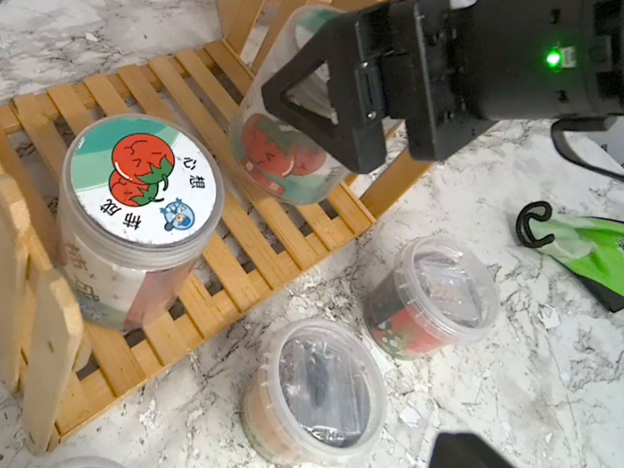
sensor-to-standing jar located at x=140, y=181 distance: 24.2 cm
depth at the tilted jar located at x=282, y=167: 31.3 cm
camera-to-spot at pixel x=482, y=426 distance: 41.7 cm
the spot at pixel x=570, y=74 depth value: 19.1 cm
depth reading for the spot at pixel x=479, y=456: 9.8 cm
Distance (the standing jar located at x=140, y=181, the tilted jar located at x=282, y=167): 9.8 cm
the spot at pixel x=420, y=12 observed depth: 20.5 cm
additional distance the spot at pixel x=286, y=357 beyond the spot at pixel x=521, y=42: 9.4 cm
